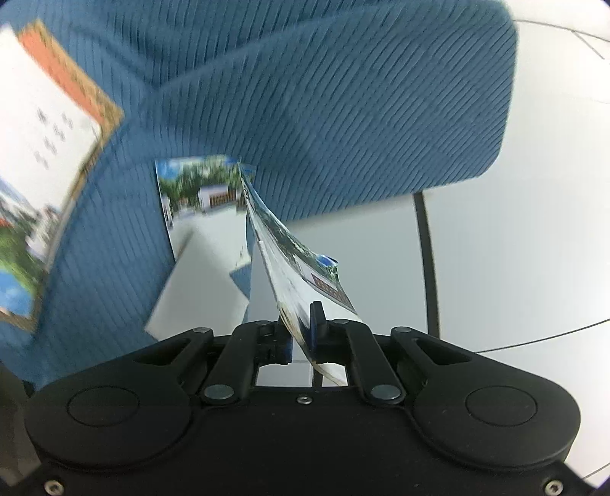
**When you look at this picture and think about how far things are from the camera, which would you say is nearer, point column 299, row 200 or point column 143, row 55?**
Point column 143, row 55

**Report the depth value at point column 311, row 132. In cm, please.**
40.2 cm

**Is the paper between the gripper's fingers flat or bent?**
Bent into a curve

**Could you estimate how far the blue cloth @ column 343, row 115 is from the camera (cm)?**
37.6 cm

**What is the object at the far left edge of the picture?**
It is a flat, brown-edged item, like a calendar or booklet, with a white printed page and a colourful picture on it.

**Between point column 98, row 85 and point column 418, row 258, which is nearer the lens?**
Point column 98, row 85

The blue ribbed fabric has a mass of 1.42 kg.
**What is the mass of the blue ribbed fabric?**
The blue ribbed fabric has a mass of 1.42 kg.

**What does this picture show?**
A black gripper holds a bent sheet of printed paper over a white tiled floor, next to a ribbed blue cloth surface with more printed papers lying on it.

